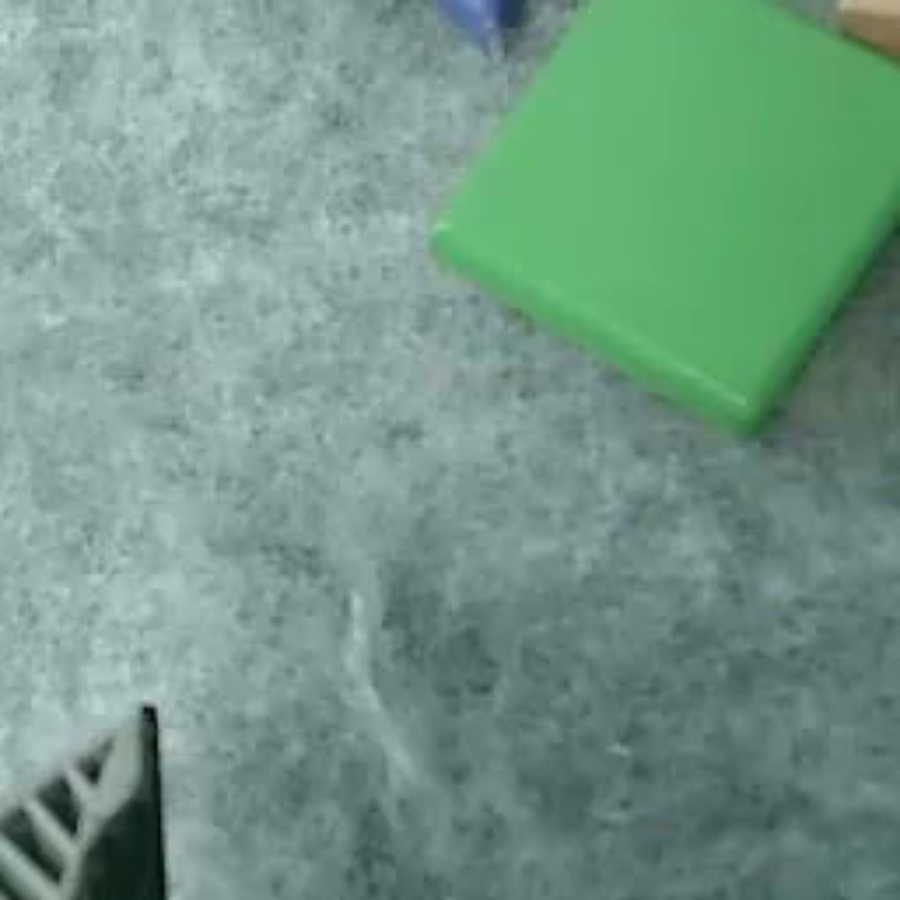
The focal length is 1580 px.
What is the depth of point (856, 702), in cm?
14.1
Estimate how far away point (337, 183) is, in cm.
16.2
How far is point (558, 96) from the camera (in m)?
0.147
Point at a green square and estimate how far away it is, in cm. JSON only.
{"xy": [705, 166], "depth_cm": 14.3}
